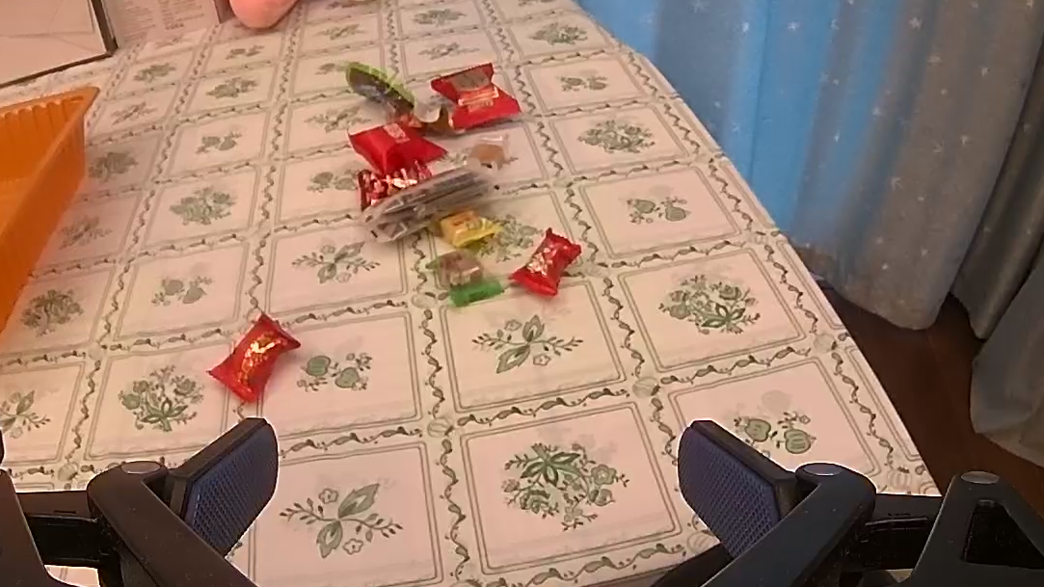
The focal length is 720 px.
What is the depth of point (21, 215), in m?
0.418
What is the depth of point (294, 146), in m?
0.549
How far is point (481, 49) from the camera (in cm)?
63.6
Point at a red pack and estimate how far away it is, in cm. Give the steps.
Location: (246, 371)
Edge pixels: (229, 389), (280, 327)
Span in pixels = sqrt((280 - 229)^2 + (389 - 327)^2) = 80 px
Real span: about 4.4 cm
Distance from the camera = focal length * real span / span in pixels = 720 * 4.4 / 80 = 39.6 cm
